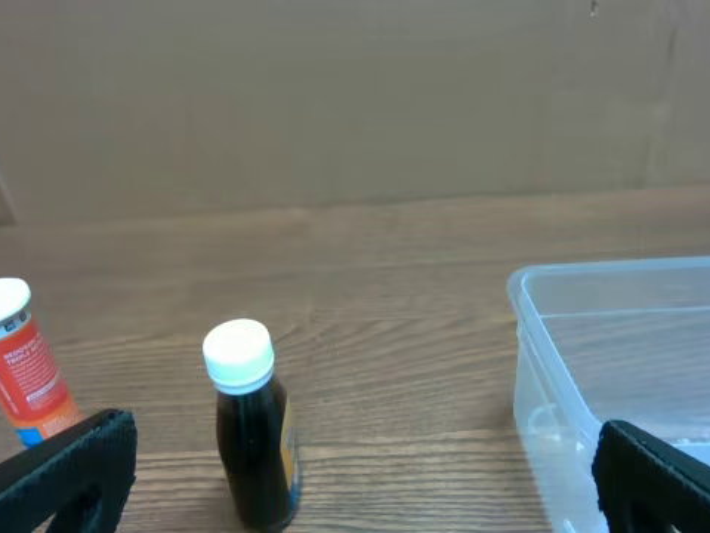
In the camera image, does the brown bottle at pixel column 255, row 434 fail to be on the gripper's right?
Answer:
yes
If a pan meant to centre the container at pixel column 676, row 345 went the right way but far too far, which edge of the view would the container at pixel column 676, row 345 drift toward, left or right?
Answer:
left
